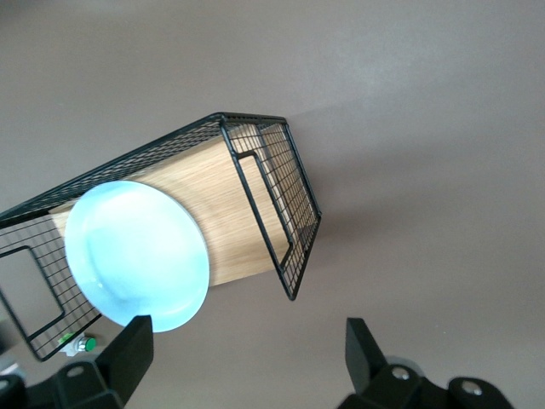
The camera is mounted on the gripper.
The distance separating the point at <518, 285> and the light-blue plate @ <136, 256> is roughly 51.4 cm.
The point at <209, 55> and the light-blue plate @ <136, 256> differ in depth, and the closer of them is the light-blue plate @ <136, 256>.
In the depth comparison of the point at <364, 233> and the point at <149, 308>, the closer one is the point at <149, 308>.
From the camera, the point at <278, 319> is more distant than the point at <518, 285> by 10.0 cm.
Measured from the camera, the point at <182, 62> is 48.4 cm away.
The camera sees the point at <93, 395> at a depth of 9.5 cm.
